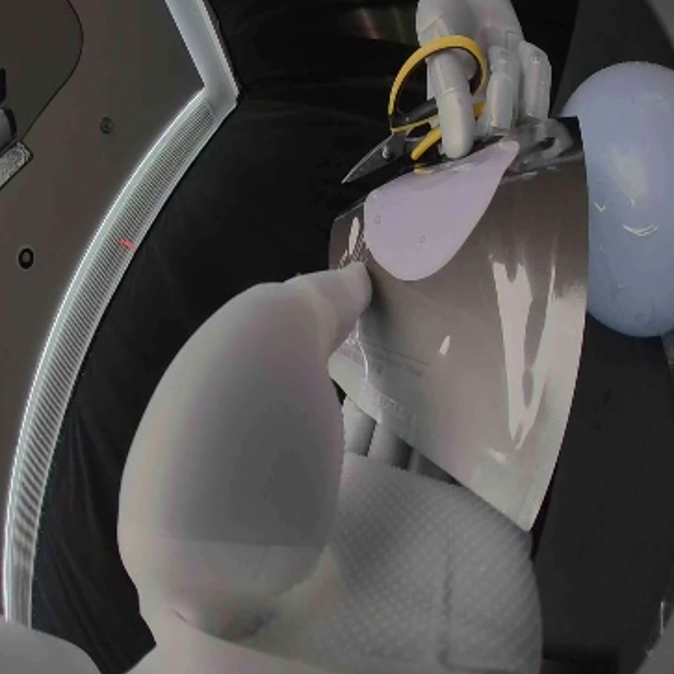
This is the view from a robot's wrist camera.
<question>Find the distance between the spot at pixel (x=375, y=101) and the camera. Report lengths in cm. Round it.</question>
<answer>99 cm.</answer>
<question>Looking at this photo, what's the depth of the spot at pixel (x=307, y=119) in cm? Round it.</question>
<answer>108 cm.</answer>
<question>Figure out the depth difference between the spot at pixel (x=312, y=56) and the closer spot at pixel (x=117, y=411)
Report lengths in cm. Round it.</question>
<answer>23 cm.</answer>
